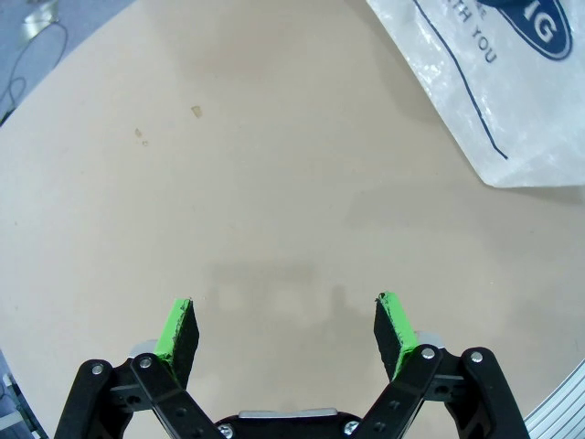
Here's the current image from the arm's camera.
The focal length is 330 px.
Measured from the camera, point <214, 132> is 268 mm away.
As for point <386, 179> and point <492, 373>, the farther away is point <386, 179>.
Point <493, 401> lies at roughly 71 mm from the camera.
